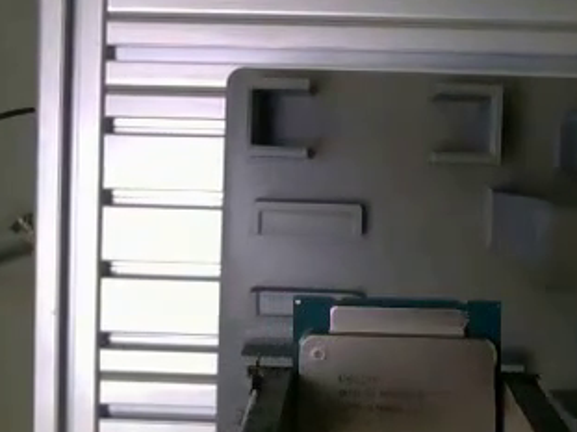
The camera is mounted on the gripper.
Q1. Is point <483, 108> nearer the camera than the cpu at <394, 418> is? True or false?
A1. false

Q2. Along the viewing direction, how far away is point <71, 288>? No need to be exact.
A2. 419 millimeters

Q3. the depth at point <88, 47>? No need to be exact.
A3. 404 millimeters

Q4. What distance is point <470, 56> from the camera at? No need to be exact.
A4. 386 millimeters

Q5. Determine whether point <550, 406> is located at a distance greater than 190 millimeters from the camera. True or false?
A5. false

Q6. Where along the depth axis is point <323, 355>, counting from the camera? No need to be exact.
A6. 160 millimeters

Q7. Please compute the straight-line distance between the cpu at <394, 418> and point <470, 56>. No need to be exact.
A7. 273 millimeters

Q8. What is the true 3D distance from point <71, 288> to point <488, 297>? No need to be exact.
A8. 230 millimeters

